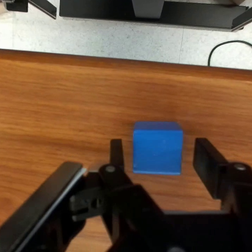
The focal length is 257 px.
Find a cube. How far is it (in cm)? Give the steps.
Location: (158, 152)
Edges: (133, 146), (182, 148)
Apparent span = sqrt((182 - 133)^2 + (148 - 146)^2) = 49 px
Real span: about 3.1 cm
Depth = focal length * real span / apparent span = 257 * 3.1 / 49 = 16.3 cm
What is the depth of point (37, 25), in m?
0.933
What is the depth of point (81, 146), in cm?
20.5
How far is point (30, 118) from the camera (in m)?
0.206
